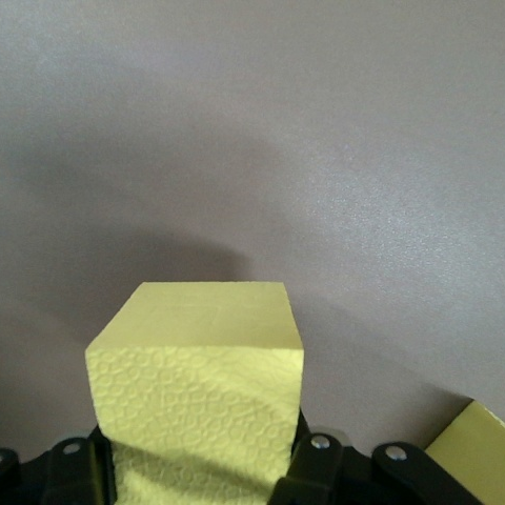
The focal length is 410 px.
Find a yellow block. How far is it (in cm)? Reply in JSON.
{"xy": [196, 365], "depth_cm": 10.9}
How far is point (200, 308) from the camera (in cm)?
13.6
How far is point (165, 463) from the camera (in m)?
0.117
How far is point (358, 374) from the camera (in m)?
0.218
